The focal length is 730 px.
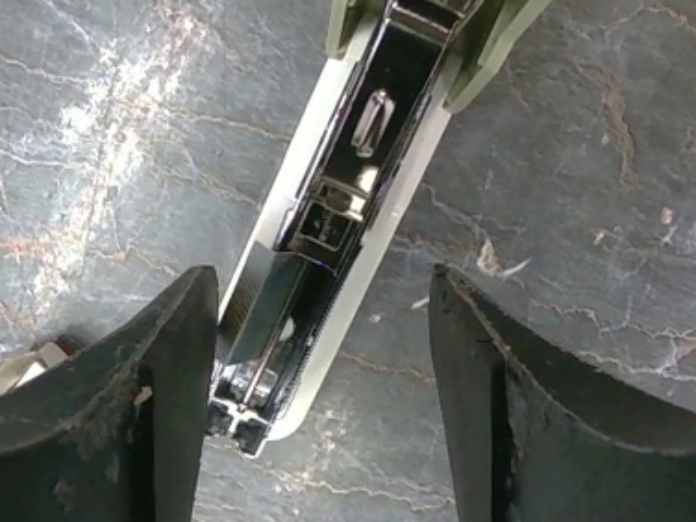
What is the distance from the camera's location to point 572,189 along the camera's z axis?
168 millimetres

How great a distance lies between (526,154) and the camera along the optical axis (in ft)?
0.55

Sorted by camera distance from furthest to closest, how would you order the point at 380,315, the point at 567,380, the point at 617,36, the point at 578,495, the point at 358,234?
the point at 380,315 > the point at 617,36 > the point at 358,234 > the point at 567,380 > the point at 578,495

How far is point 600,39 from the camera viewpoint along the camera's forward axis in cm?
15.9

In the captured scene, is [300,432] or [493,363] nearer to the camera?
[493,363]

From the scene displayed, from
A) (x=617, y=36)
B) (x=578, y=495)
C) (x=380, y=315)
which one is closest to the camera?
(x=578, y=495)

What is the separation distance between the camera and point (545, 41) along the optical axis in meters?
0.16

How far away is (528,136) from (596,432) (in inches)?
4.18

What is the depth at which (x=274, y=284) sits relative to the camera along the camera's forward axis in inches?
5.36

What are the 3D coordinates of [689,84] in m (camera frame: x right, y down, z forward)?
(0.077, -0.040, 0.161)

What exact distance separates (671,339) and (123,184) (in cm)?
13.7

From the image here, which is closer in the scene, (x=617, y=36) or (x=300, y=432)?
(x=617, y=36)

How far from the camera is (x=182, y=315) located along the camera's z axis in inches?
4.59

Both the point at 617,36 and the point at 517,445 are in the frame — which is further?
the point at 617,36

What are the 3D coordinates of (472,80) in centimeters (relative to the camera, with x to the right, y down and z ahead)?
(2.3, -3.3, 12.9)

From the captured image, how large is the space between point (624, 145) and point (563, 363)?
0.09 meters

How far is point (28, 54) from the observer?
168mm

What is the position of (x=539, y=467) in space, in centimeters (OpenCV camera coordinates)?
(2.0, 2.1, 7.6)

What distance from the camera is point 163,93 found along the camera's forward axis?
0.552 feet

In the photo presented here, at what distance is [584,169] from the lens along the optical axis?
0.548ft

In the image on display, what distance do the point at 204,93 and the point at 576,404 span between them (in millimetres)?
117

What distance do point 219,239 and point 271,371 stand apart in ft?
0.15

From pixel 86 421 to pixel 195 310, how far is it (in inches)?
1.94
